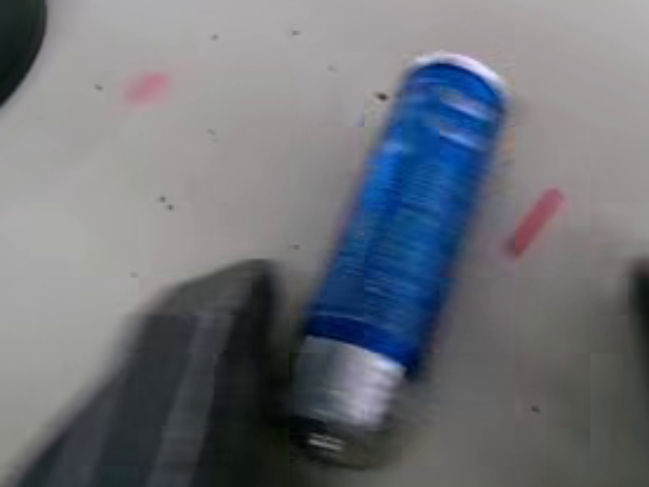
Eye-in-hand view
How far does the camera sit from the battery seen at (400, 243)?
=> Approx. 9.9 cm.
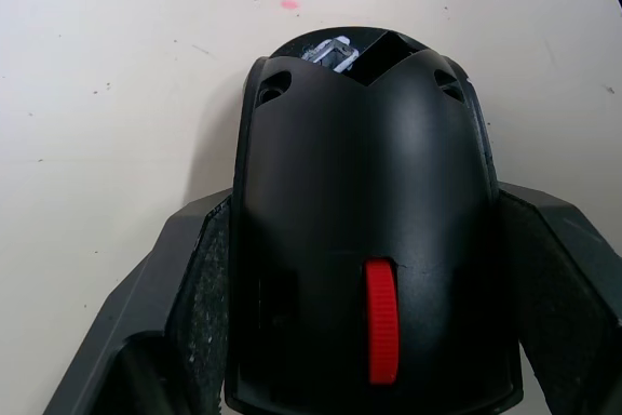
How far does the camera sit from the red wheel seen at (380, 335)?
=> Approx. 6.7 cm.
